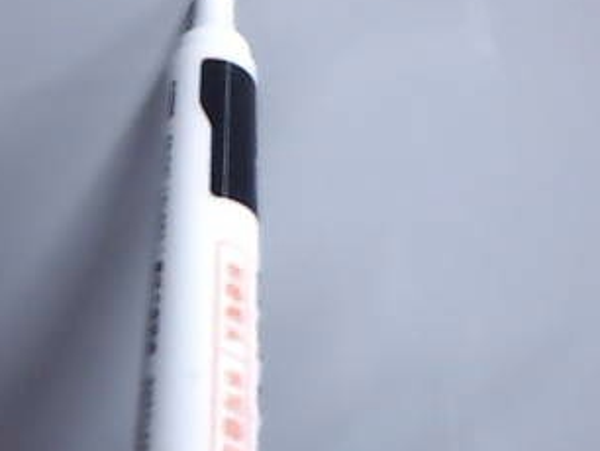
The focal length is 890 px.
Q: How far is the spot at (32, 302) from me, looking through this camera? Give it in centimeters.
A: About 21.8 centimeters.
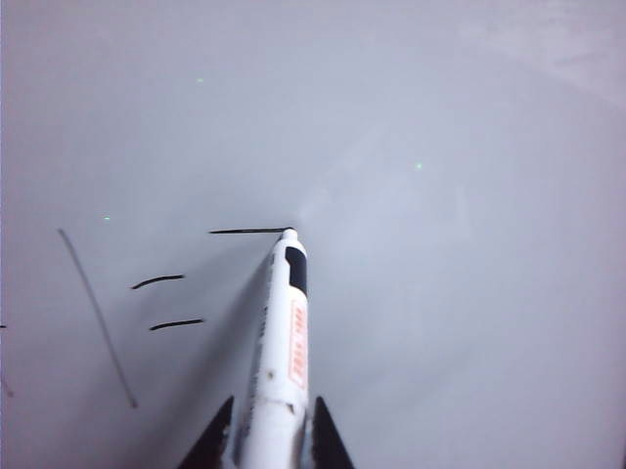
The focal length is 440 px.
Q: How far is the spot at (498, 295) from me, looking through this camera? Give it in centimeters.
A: About 20.0 centimeters.
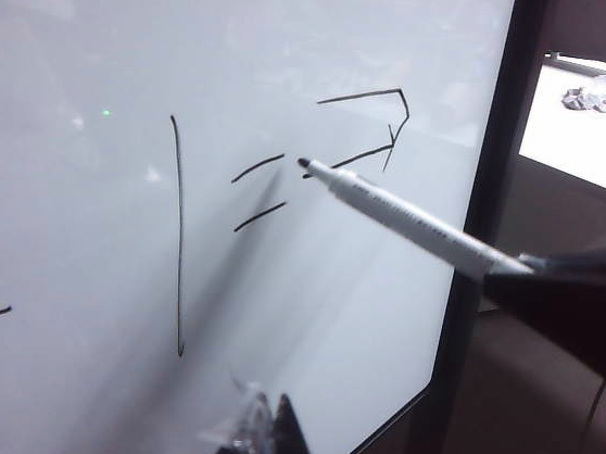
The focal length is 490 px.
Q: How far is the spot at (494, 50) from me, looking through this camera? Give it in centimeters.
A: About 34.6 centimeters.
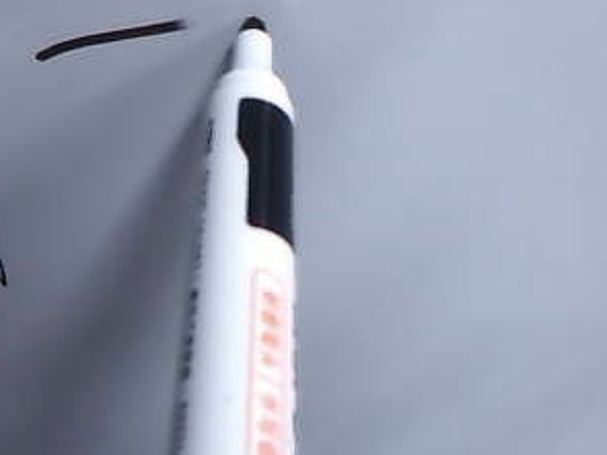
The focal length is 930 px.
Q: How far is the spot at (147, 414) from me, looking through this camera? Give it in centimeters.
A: About 26.2 centimeters.
